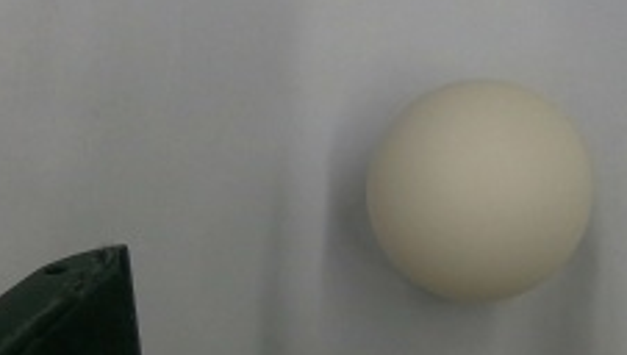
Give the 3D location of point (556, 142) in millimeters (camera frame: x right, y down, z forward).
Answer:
(41, -6, 98)

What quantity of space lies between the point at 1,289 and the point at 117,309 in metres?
0.084

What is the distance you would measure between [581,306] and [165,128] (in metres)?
0.105

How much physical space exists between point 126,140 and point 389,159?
0.075m

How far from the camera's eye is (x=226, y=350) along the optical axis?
13.8 cm

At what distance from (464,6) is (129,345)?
0.345ft

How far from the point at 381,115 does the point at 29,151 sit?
0.087m

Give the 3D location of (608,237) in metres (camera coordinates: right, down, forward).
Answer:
(0.065, 0.013, 0.127)

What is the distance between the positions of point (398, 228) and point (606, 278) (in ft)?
0.183

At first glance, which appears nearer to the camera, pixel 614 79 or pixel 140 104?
pixel 614 79

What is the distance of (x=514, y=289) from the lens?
0.103 meters

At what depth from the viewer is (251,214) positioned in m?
0.143

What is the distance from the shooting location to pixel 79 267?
3.26 inches

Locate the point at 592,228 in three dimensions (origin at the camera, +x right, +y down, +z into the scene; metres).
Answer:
(0.062, 0.011, 0.128)

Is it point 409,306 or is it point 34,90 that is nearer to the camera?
point 409,306

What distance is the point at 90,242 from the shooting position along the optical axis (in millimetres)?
149

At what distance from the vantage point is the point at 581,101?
0.133 metres

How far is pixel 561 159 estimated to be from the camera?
3.87 inches

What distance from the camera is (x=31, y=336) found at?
0.067 metres

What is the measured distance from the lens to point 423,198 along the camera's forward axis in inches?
3.89
